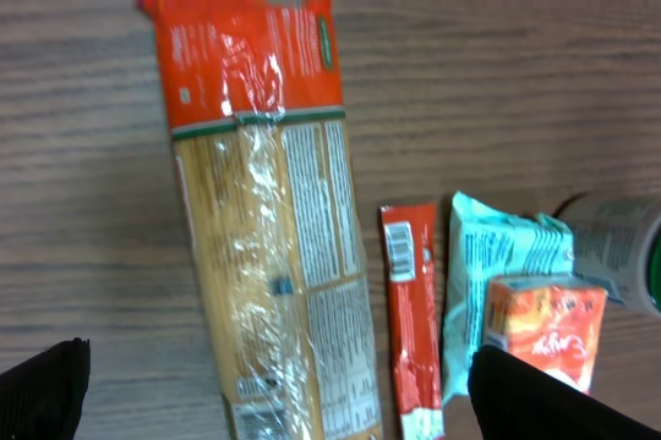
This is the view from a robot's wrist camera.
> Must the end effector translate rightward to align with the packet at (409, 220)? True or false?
true
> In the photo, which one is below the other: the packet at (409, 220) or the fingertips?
the fingertips
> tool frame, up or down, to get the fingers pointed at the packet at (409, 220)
down
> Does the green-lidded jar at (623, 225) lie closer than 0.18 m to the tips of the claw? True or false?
false
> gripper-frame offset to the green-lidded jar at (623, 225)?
right: 0.186 m / down: 0.021 m / forward: 0.123 m
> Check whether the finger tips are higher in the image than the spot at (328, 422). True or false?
true
